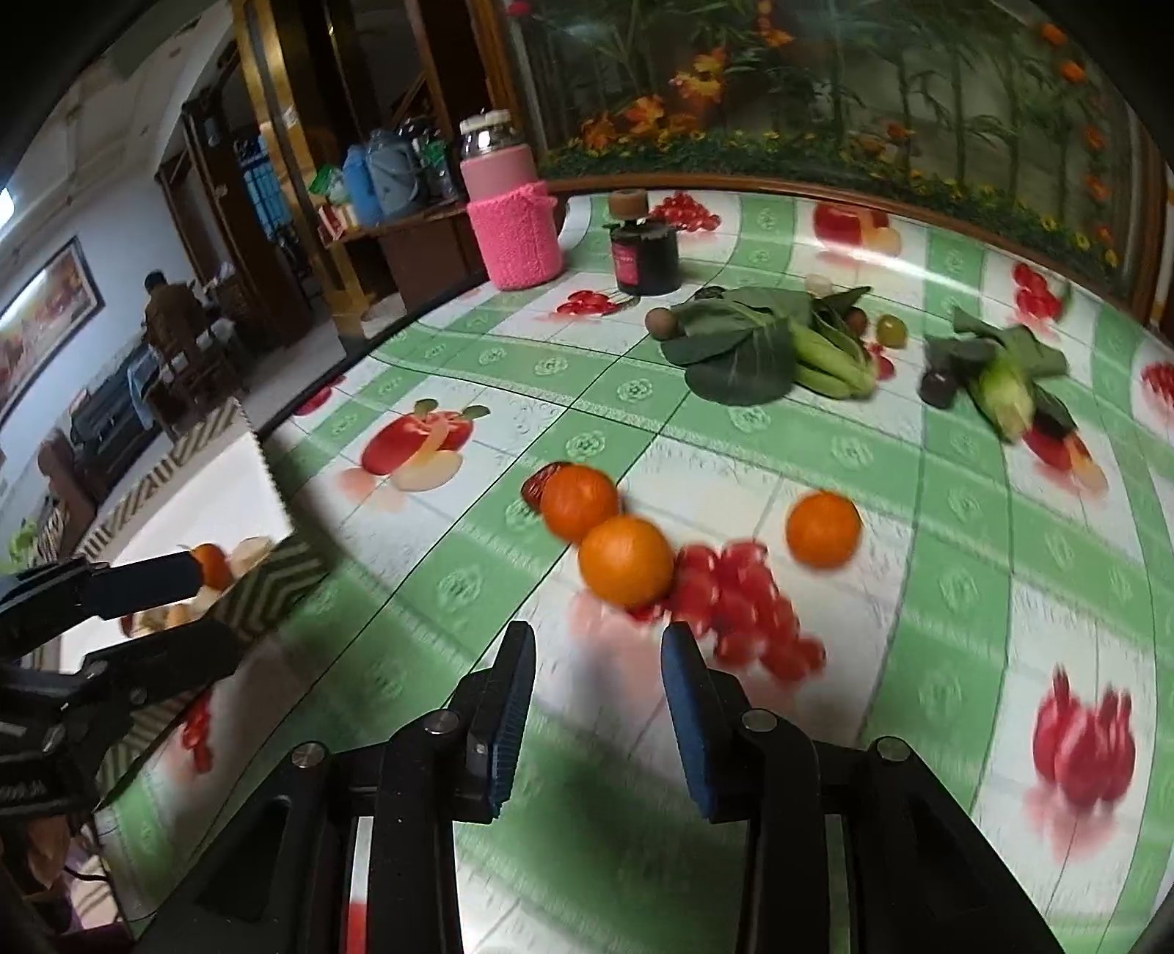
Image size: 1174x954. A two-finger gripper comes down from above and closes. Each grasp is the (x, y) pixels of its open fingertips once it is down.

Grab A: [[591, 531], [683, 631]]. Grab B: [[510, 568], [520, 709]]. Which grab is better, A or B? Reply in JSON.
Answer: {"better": "A", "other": "misses"}

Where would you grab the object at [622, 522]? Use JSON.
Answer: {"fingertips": [[634, 663], [635, 511]]}

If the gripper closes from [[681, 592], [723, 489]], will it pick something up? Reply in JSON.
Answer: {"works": false, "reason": "misses"}

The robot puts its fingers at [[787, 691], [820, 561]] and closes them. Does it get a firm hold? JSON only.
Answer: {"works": false, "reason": "finger_hits_object"}

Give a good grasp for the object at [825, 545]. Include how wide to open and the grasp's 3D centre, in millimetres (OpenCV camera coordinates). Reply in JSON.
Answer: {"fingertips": [[798, 487], [839, 611]], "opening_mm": 62, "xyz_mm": [92, 9, 166]}

